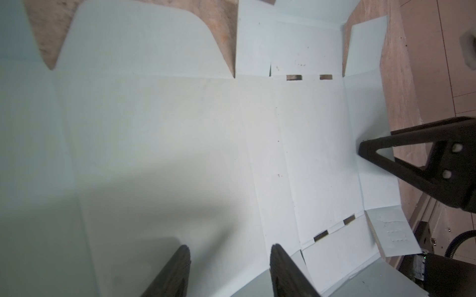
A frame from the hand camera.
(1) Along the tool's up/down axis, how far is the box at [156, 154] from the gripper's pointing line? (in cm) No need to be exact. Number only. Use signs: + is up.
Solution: +5
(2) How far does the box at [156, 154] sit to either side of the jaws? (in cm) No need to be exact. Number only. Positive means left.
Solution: +4
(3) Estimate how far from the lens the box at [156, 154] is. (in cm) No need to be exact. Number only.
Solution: 9
